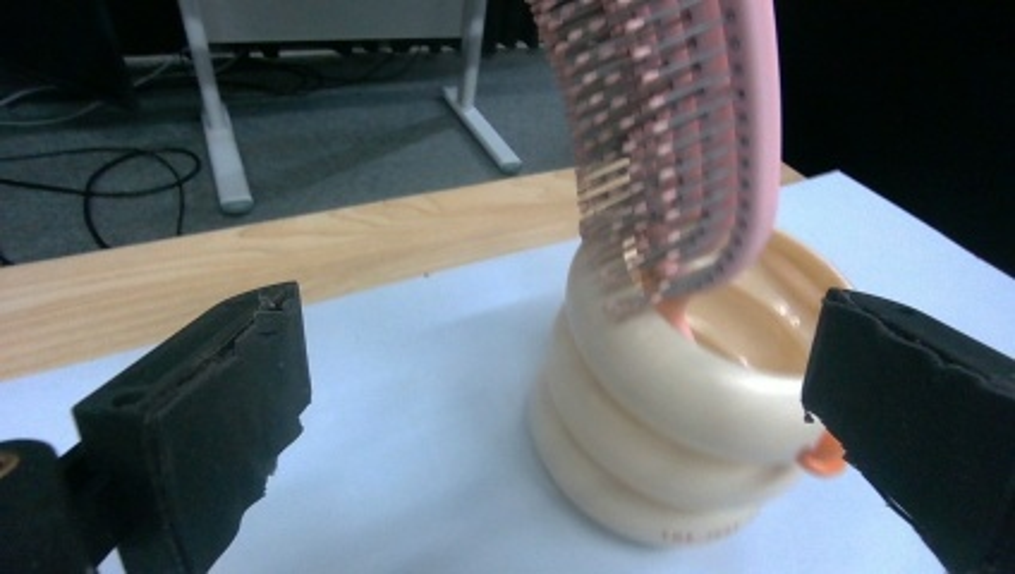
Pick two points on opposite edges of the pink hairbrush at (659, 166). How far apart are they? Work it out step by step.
Actual size ≈ 4.6 cm
Opposite edges: (578, 166), (779, 166)
Apparent size = 779 - 578 = 201 px
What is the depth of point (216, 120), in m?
1.378
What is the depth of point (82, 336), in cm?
24.3
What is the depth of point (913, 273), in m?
0.362
